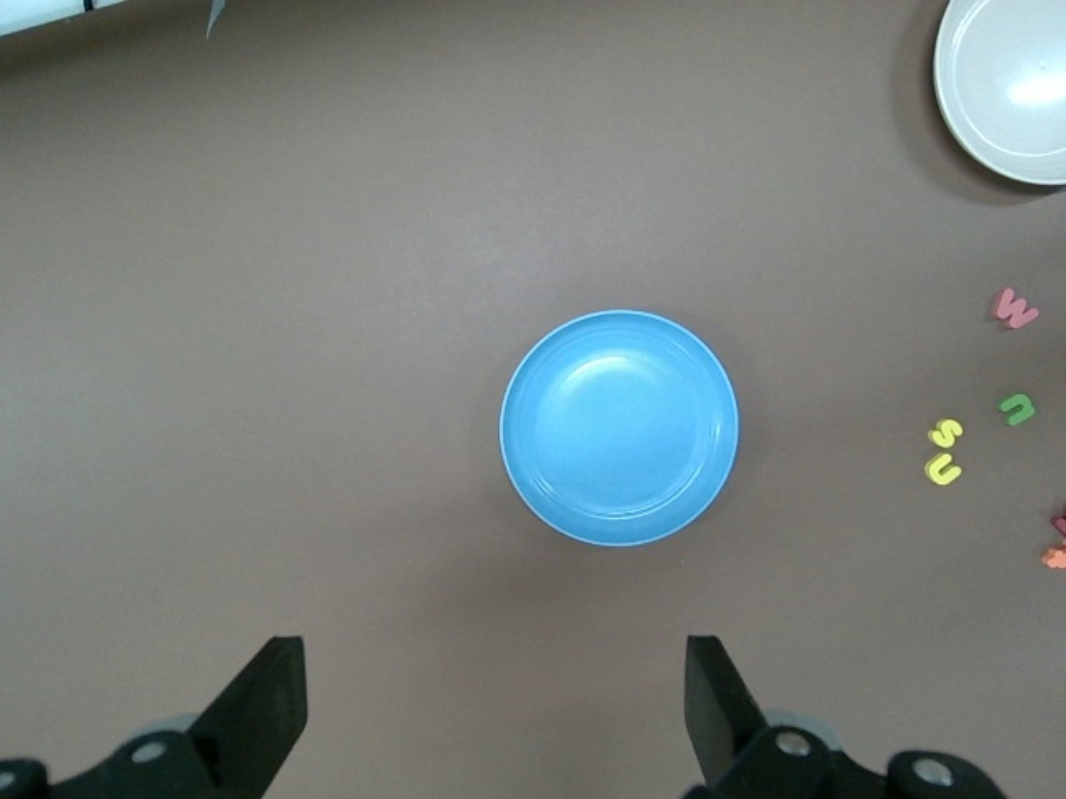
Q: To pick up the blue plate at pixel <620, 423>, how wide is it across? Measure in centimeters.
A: About 19.5 centimetres
